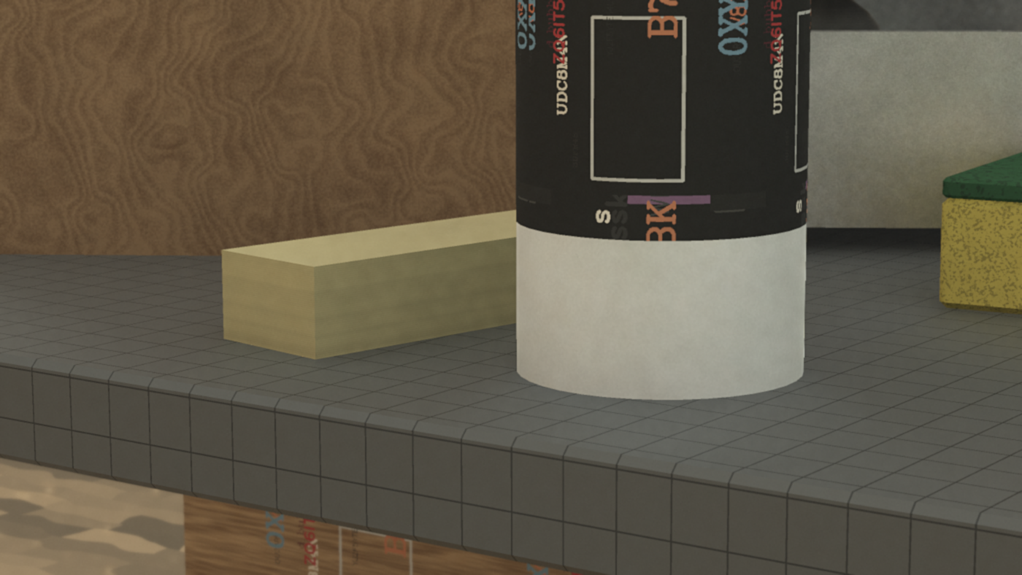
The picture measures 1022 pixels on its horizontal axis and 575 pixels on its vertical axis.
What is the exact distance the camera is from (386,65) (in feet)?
2.596

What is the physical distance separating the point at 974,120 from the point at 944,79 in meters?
0.018

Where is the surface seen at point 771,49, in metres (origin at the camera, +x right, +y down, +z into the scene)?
(0.064, -0.059, 0.574)

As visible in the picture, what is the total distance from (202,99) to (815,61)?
21.1 centimetres

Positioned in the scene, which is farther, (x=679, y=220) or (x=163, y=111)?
(x=163, y=111)

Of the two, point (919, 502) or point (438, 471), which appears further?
point (438, 471)

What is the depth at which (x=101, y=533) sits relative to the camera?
374.7cm

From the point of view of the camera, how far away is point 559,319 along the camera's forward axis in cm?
58.7

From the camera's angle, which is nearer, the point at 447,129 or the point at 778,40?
the point at 778,40

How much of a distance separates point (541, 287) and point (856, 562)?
0.437 ft

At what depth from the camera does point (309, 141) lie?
2.616 feet

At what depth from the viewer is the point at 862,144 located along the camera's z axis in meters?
0.801

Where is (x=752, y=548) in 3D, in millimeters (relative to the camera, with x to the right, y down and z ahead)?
(53, 57, 505)

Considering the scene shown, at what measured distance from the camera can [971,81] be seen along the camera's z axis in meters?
0.795

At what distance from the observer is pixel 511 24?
78.6 centimetres

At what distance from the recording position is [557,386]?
591 millimetres

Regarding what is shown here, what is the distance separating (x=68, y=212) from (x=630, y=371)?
0.296 metres
